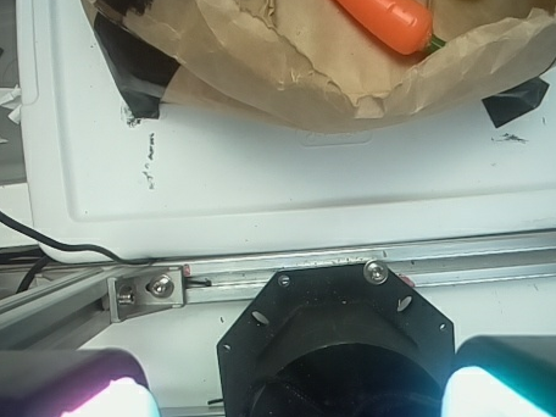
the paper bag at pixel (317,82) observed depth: 6 inches
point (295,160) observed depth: 11 inches
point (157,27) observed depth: 6 inches
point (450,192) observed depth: 11 inches
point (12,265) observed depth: 12 inches
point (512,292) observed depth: 11 inches
